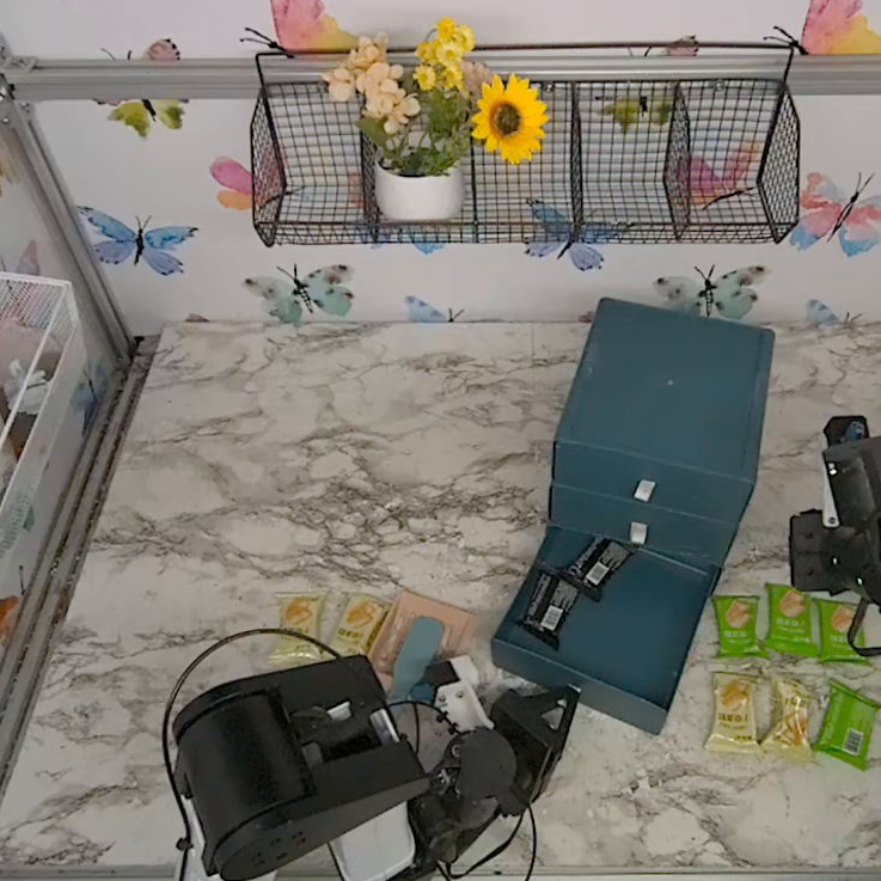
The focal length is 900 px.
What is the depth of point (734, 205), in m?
1.12
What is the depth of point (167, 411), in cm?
115.8
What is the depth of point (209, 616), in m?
0.97
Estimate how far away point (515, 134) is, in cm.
83.6
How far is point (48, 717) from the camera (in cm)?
90.5
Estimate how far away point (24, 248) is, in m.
1.05
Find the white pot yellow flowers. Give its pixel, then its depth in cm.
(429, 104), 86.9 cm
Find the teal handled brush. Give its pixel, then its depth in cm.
(421, 649), 93.4 cm
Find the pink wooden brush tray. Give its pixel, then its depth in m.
(413, 632), 0.951 m
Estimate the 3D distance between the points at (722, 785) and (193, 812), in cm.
52.4
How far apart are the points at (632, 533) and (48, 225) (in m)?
0.78
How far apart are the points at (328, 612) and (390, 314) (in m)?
0.46
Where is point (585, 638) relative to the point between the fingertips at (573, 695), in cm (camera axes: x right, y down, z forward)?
1.7, -4.0, 6.5
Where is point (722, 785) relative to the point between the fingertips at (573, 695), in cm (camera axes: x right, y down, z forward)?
14.1, 8.0, -2.5
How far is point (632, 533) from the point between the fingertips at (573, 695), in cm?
16.9
